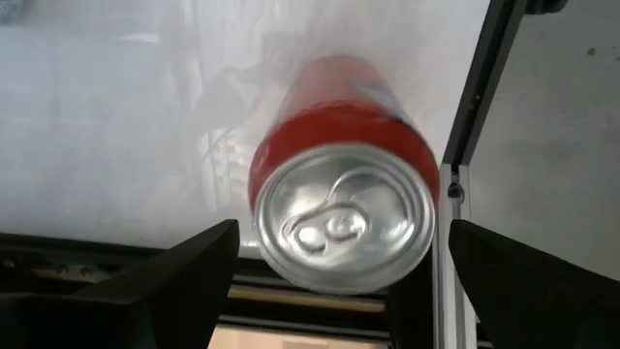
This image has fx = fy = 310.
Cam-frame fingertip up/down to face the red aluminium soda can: up
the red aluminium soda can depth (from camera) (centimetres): 9.9
